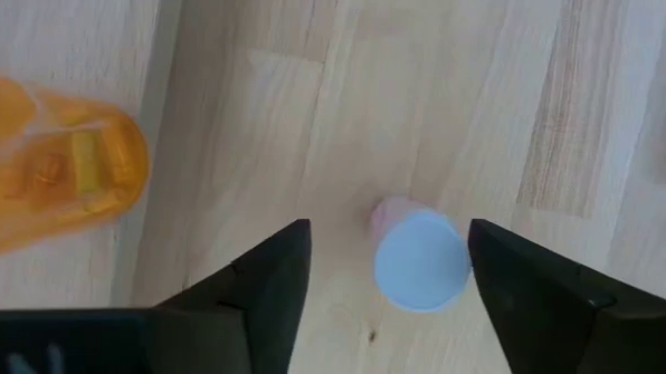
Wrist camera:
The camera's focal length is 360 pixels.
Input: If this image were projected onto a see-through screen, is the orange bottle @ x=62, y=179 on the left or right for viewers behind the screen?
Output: right
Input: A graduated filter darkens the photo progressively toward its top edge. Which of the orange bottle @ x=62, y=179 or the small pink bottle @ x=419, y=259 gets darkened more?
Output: the orange bottle
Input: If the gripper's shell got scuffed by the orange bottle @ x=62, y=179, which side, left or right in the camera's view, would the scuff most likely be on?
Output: left
